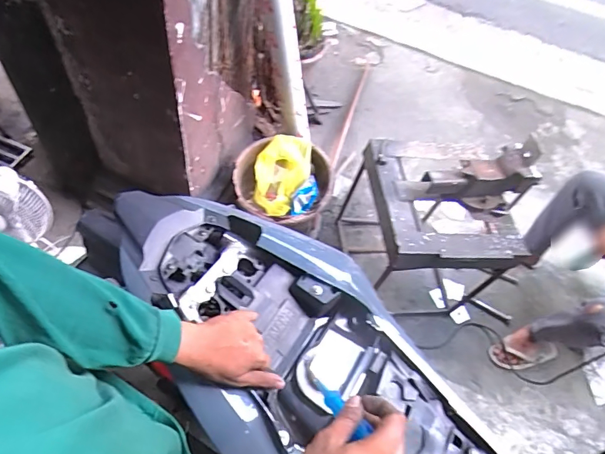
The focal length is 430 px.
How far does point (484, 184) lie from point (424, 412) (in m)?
0.792

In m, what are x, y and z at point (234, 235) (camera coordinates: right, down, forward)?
(-0.118, 0.015, 0.739)

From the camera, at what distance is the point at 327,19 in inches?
103.98

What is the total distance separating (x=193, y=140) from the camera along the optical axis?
1330 mm

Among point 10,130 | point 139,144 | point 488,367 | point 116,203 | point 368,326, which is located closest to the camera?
point 116,203

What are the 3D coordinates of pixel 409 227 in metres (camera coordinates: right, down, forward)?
(0.304, 0.002, 1.265)

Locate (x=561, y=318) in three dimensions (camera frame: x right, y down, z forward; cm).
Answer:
(77.7, 27.6, 136.3)

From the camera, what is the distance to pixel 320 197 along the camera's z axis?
1.551m

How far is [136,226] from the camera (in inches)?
25.89

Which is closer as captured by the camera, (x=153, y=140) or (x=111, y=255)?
(x=111, y=255)

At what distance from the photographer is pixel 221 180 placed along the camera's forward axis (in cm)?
162.7

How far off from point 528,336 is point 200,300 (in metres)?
1.367

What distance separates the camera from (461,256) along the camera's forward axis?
1243mm

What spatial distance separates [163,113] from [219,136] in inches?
10.96

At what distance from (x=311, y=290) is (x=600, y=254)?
3.533ft

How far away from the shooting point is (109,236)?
0.805m

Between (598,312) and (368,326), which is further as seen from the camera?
(598,312)

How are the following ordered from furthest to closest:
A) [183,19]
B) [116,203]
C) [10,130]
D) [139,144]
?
[10,130] → [139,144] → [183,19] → [116,203]

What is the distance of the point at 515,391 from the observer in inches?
60.67

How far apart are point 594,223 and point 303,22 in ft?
4.613

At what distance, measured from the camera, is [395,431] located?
1.361 feet

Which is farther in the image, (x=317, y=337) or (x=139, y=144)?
(x=139, y=144)

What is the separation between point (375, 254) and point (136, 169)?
38.54 inches
